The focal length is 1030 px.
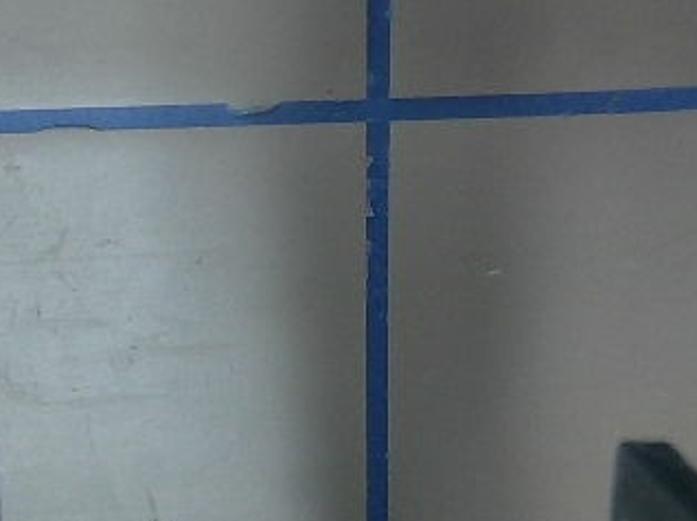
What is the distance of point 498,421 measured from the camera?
47.6 cm

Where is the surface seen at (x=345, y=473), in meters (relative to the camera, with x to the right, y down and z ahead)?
(-0.002, 0.097, 0.475)

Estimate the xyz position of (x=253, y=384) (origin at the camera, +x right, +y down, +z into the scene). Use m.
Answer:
(-0.043, 0.055, 0.459)

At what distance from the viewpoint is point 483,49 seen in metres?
0.432

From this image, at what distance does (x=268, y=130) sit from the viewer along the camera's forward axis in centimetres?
43.1

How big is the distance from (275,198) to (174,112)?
5.6 centimetres

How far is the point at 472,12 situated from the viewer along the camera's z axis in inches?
16.82

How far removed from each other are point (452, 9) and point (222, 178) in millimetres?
118

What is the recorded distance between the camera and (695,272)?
0.468 metres

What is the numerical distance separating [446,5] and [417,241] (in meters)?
0.101

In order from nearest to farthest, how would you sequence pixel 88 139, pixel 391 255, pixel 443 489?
pixel 88 139, pixel 391 255, pixel 443 489

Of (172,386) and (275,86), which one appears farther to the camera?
(172,386)

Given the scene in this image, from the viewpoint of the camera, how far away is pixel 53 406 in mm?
452

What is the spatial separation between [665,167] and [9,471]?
0.319 meters

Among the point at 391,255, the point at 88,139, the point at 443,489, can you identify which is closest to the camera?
the point at 88,139

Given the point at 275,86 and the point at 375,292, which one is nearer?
the point at 275,86

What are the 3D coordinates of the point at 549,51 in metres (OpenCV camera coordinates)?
(0.083, -0.087, 0.435)

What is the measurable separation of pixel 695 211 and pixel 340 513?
0.677 feet

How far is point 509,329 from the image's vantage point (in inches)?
18.32

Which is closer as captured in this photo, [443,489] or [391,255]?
[391,255]

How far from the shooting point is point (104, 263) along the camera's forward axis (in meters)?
0.438

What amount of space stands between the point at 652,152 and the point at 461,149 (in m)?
0.081

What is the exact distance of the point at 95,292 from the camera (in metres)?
0.440
